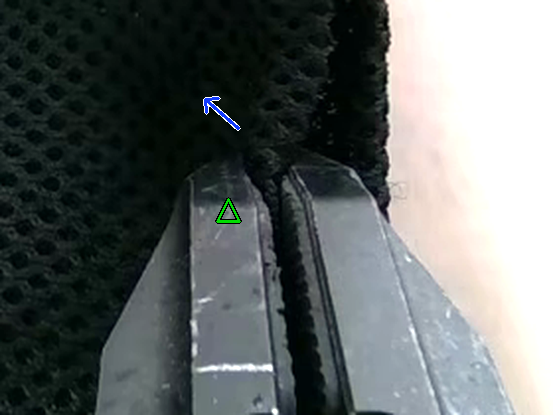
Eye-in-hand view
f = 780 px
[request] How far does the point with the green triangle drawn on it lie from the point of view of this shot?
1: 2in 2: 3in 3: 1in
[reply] 2
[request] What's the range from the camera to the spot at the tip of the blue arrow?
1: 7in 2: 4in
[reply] 2
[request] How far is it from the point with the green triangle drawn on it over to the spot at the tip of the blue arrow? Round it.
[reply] 1in
